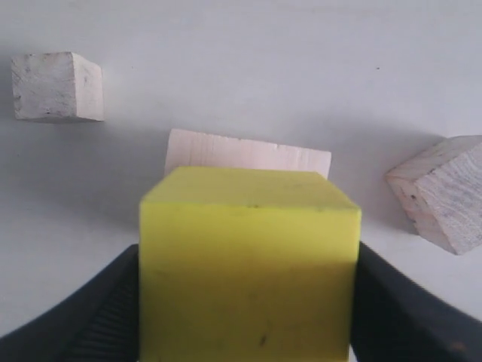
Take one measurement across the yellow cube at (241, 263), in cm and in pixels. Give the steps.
True size ≈ 5.5 cm
Edges: (139, 263), (355, 263)
Size in the image = 355 - 139 = 216 px
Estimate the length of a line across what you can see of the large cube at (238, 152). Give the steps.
True size ≈ 7.9 cm
Edges: (167, 151), (331, 154)
Size in the image = √((331 - 167)² + (154 - 151)²) = 164 px
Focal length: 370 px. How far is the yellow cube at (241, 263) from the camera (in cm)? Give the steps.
Depth = focal length · true size / size in the image = 370 · 5.5 / 216 = 9.4 cm
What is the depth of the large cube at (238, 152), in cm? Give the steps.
Depth = focal length · true size / size in the image = 370 · 7.9 / 164 = 17.8 cm
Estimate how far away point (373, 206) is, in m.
0.257
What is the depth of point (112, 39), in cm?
26.1
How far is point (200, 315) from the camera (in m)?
0.077
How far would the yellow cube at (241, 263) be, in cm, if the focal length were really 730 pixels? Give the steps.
Depth = focal length · true size / size in the image = 730 · 5.5 / 216 = 18.6 cm
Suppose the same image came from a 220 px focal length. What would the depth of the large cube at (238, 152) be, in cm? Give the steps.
Depth = focal length · true size / size in the image = 220 · 7.9 / 164 = 10.6 cm
